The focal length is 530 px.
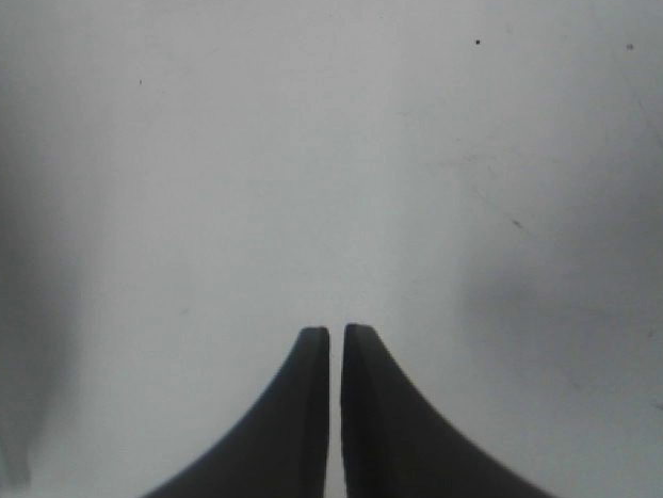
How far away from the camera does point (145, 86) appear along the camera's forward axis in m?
0.267

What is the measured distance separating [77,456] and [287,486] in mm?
257

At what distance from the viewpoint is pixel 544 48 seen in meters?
0.211

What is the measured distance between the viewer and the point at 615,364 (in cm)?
20.2

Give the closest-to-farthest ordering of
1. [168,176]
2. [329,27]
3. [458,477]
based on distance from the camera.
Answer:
[458,477]
[329,27]
[168,176]

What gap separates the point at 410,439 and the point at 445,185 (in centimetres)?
16.0

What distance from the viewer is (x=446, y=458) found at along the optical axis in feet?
0.231

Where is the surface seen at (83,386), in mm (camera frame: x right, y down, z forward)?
(-125, 69, 275)

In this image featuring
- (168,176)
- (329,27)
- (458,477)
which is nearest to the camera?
(458,477)

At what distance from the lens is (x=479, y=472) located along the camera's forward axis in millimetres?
67

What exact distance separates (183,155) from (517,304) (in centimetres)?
16.7

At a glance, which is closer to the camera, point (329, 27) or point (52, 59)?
point (329, 27)

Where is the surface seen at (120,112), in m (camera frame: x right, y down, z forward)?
(-0.107, -0.070, 0.271)

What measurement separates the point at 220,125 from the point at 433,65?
0.103 m

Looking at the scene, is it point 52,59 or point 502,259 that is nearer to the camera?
point 502,259

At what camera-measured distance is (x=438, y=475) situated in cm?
6.6

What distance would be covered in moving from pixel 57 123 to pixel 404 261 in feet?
0.655

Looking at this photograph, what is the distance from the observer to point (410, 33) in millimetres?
227

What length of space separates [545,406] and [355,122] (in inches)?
5.48

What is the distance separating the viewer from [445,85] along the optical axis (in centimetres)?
22.2

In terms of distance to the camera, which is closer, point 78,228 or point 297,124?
point 297,124

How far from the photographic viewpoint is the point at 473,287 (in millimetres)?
217

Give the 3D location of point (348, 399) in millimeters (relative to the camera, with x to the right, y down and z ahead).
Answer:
(3, 29, 106)
